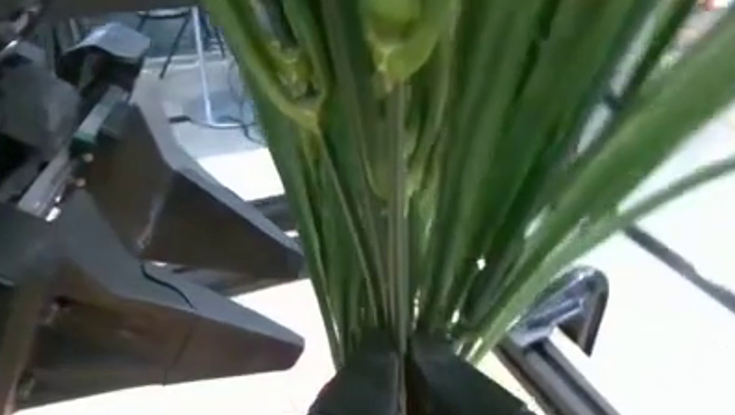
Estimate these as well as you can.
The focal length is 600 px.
### Which has more distance from the camera: the spot at x=293, y=69 or the spot at x=4, y=139?
the spot at x=4, y=139

### What is the distance between the spot at x=4, y=139 and the spot at x=28, y=75, measured point to point?
~2.0 cm

### Between the spot at x=293, y=69 and the spot at x=336, y=275, how far is it?
~3.6 cm

### Give me the direct distance from the spot at x=734, y=206 to the spot at x=87, y=302.
~241.8 cm

### Depth reading at the spot at x=87, y=302?
~13.8 cm

### How far from the camera would you say the spot at x=336, y=275 is?
~10.6 cm

